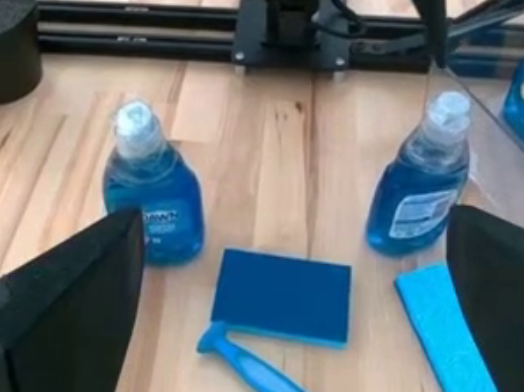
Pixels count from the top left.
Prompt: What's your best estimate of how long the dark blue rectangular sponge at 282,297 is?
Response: 4.1 inches

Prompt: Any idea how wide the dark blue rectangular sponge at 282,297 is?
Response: 2.4 inches

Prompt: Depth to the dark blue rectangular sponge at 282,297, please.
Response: 17.5 inches

